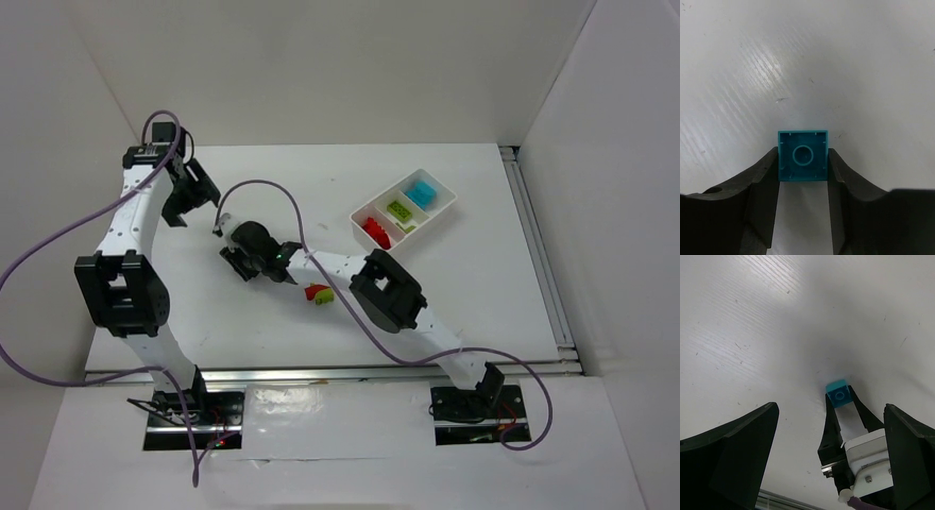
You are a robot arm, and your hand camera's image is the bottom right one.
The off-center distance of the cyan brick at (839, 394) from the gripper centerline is 0.9 cm to the right.
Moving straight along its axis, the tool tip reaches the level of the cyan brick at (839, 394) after 10.4 cm.
